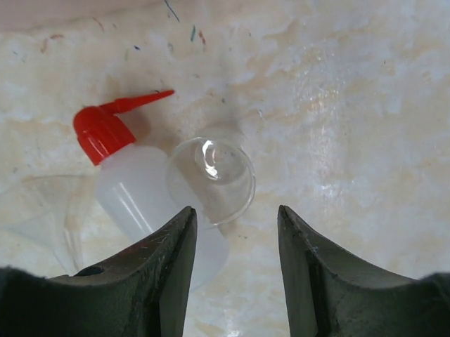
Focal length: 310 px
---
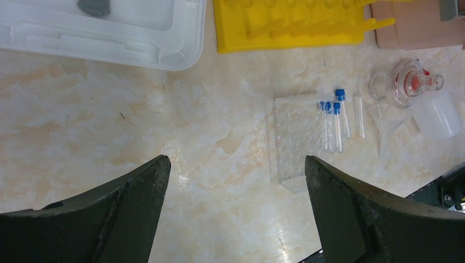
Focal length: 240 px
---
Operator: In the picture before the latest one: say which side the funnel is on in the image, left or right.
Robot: left
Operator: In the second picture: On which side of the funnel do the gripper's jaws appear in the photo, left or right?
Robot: left
